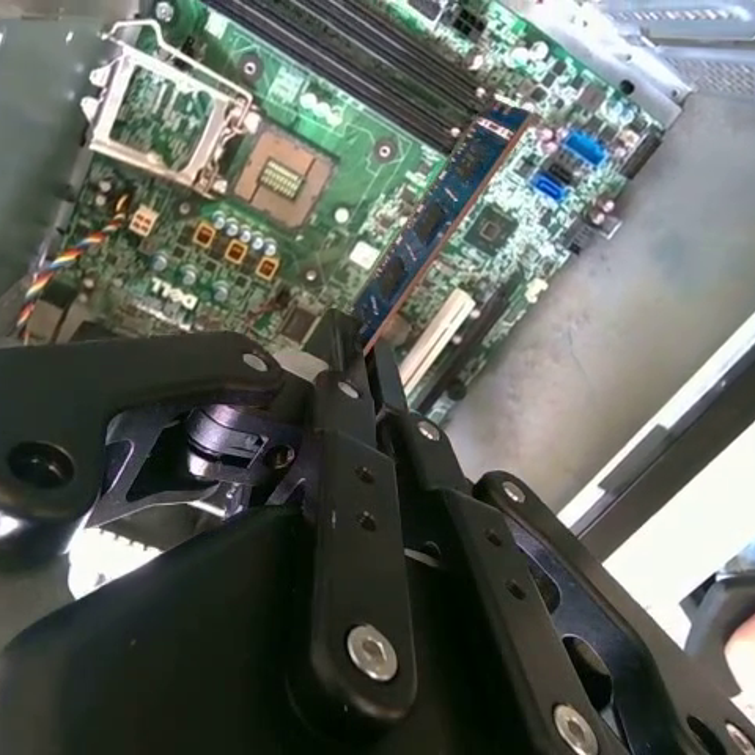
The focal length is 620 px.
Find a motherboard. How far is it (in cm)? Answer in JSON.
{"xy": [274, 140], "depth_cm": 30.3}
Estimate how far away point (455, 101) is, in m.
0.296
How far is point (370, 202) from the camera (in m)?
0.324
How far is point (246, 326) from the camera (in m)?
0.356
